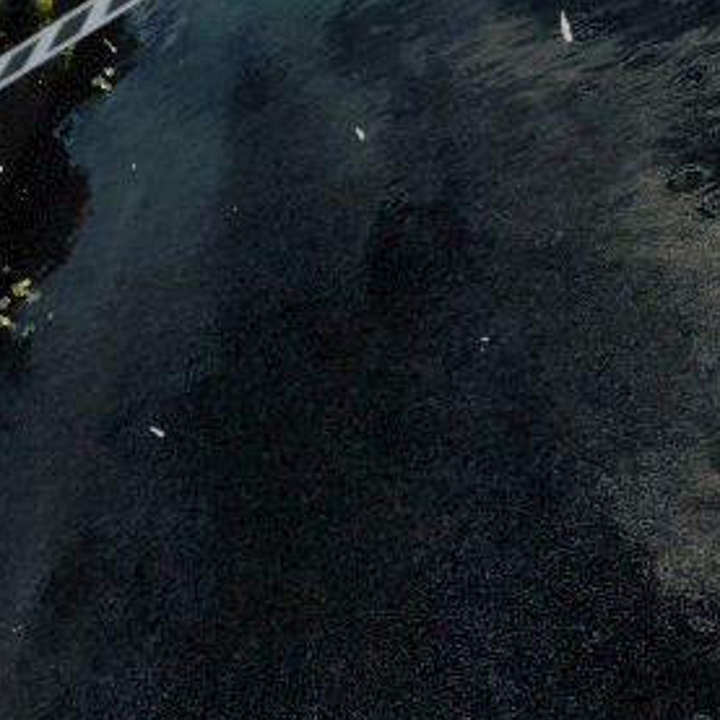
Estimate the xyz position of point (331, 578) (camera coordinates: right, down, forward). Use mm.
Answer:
(-155, 1053, 3977)

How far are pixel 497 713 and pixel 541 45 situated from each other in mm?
5377

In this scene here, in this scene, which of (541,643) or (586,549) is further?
(586,549)

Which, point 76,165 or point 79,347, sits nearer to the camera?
point 79,347

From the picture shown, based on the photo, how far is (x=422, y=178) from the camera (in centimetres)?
632

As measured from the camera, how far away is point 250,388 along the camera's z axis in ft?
17.5

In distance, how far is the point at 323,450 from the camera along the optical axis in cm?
464

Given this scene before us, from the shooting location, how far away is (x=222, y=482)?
478 centimetres

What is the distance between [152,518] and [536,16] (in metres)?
5.24

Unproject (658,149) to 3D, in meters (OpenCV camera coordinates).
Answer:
(1.68, -1.21, 5.40)

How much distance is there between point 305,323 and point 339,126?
2686 mm

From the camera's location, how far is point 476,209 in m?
5.74

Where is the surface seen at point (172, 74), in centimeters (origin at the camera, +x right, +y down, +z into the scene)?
(-254, -378, 1103)

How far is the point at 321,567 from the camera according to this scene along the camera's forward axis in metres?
4.05

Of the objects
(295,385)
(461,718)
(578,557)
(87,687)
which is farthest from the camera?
(295,385)

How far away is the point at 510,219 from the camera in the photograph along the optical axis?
550 centimetres

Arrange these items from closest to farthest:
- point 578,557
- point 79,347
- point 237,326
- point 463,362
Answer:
1. point 578,557
2. point 463,362
3. point 237,326
4. point 79,347

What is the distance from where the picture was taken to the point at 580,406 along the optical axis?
418cm

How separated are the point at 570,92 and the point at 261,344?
9.15 feet

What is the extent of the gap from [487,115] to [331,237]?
147 cm

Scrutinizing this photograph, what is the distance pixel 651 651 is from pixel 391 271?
3.04 meters

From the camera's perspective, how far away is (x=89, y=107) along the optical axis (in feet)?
38.7
